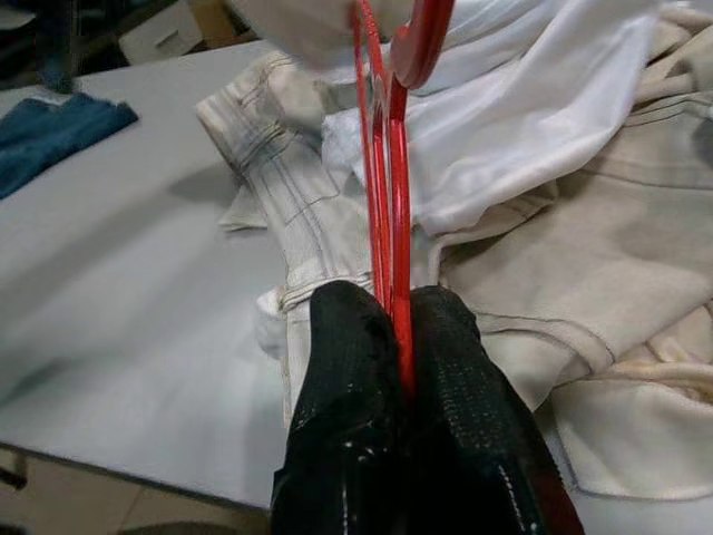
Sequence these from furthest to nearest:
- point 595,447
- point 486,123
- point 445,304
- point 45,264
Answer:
point 45,264, point 486,123, point 595,447, point 445,304

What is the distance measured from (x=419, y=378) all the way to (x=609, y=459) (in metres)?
0.137

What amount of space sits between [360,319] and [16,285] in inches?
16.16

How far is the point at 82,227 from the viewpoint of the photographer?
0.414 meters

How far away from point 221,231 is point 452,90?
201mm

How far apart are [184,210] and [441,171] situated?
25.1 cm

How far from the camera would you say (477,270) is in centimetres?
21.4

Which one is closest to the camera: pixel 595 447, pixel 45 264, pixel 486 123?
pixel 595 447

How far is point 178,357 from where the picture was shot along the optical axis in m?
0.265

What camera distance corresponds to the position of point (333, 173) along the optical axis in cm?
30.0

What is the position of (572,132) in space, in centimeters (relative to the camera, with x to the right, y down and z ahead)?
(10.2, -6.3, 21.4)

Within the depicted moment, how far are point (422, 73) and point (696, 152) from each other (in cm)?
19.4

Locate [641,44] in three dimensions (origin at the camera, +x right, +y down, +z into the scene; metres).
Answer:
(0.131, -0.101, 0.208)

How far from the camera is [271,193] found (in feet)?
1.082

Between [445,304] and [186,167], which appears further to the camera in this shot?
[186,167]

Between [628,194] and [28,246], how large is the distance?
1.570 feet

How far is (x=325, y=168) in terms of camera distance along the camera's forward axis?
0.303 m

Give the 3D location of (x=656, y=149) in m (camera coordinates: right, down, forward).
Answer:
(0.142, -0.054, 0.215)

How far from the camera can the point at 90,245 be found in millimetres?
387

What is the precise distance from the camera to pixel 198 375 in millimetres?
251

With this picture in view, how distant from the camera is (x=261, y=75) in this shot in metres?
0.346

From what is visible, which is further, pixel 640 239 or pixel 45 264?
pixel 45 264
